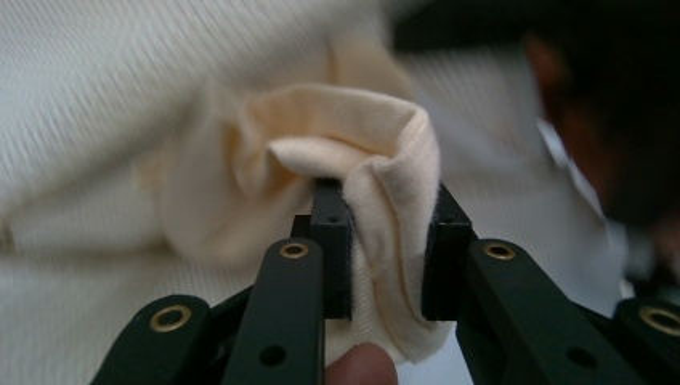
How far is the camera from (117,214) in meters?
0.14

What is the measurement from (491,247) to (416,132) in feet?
0.11

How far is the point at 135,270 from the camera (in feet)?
0.41

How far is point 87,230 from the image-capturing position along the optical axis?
13.6cm

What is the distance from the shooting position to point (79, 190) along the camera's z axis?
14.0 cm

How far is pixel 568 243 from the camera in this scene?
0.20 m

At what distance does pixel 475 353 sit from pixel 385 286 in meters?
0.03

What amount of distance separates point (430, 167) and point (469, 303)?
0.03 meters

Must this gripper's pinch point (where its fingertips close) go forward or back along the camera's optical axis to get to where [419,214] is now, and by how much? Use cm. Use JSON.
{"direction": "back", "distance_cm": 2.8}

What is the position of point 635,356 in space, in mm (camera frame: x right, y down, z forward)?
(46, 26, 54)

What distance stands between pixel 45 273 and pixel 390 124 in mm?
134

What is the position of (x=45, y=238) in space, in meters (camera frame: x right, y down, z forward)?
(-0.112, 0.017, 0.131)

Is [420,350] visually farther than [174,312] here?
Yes

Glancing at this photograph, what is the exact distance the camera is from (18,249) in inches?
4.98

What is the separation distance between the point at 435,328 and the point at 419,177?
4.3cm

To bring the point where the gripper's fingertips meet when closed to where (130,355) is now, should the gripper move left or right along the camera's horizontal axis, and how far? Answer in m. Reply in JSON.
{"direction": "left", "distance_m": 0.040}

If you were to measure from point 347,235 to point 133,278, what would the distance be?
89mm

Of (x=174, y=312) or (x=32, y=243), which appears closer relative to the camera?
(x=174, y=312)

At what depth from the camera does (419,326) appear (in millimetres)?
94

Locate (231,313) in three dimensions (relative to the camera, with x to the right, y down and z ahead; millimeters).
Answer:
(-21, 23, 67)

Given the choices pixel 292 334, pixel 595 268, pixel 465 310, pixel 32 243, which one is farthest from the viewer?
pixel 595 268

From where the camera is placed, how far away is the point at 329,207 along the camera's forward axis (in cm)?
8.6

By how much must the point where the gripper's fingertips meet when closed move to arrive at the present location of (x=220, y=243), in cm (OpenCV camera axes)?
(-5.5, 1.7, 2.0)

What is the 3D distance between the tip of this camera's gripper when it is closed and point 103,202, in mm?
111

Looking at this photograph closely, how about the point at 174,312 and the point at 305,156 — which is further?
the point at 305,156

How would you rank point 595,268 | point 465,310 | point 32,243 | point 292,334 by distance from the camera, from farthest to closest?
point 595,268 → point 32,243 → point 465,310 → point 292,334

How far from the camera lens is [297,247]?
0.07 meters
